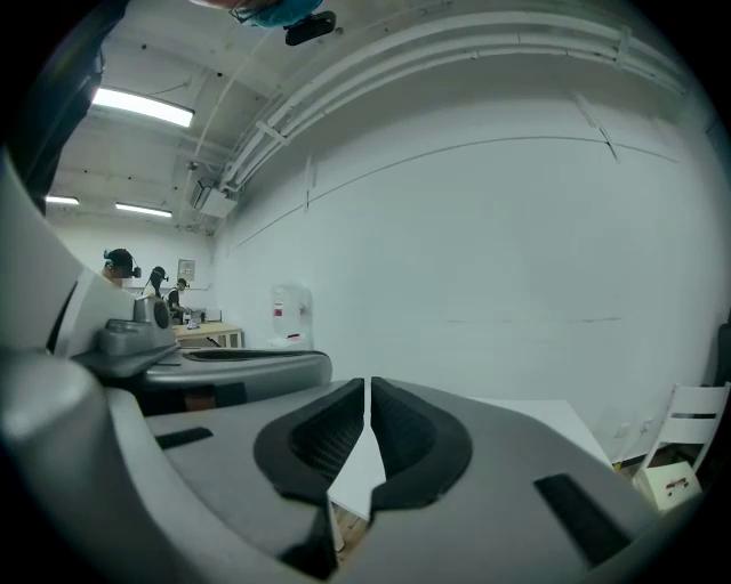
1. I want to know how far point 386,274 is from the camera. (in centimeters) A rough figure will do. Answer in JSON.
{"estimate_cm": 108}
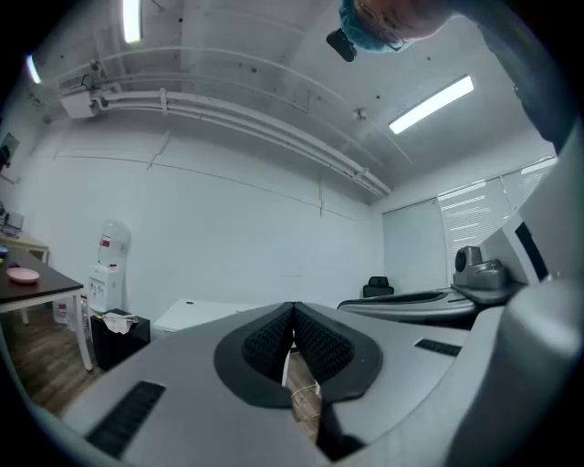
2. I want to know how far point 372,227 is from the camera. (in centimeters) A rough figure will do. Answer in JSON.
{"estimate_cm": 268}
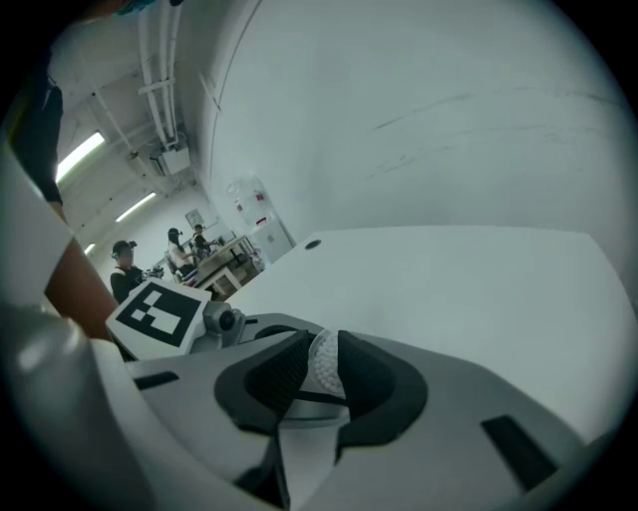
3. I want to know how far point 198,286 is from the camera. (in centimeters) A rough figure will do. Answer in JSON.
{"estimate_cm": 96}
